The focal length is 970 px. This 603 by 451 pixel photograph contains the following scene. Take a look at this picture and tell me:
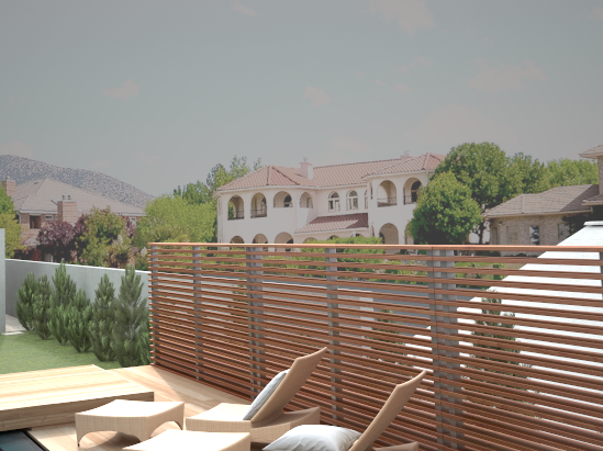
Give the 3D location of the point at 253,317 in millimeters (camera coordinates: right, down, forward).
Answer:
(-544, 1023, 11128)

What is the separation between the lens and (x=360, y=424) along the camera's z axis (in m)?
9.15

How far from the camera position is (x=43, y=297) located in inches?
951

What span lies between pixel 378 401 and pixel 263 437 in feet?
3.52

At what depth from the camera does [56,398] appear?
1042cm

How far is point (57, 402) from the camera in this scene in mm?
10213

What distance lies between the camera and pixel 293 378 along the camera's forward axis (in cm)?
857

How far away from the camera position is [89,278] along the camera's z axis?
22759 mm

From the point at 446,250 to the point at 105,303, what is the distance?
42.8ft

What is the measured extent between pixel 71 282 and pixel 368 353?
15.4 m

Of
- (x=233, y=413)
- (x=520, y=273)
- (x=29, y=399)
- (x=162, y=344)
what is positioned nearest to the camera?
(x=520, y=273)

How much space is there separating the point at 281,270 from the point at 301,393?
125 centimetres

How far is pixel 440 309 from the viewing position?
787 centimetres

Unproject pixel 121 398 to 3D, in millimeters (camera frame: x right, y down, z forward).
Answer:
(-1886, 1796, 10453)

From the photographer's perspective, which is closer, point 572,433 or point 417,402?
point 572,433

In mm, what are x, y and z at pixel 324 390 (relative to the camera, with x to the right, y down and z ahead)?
(220, 1555, 9519)

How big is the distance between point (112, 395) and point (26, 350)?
41.0 ft

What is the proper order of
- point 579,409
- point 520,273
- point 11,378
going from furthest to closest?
point 11,378 → point 520,273 → point 579,409

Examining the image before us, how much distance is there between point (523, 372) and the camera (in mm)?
6869

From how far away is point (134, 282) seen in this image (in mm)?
19627

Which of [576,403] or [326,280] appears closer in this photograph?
[576,403]

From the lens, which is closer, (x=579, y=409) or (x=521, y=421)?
(x=579, y=409)

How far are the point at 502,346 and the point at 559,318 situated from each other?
8.16 m
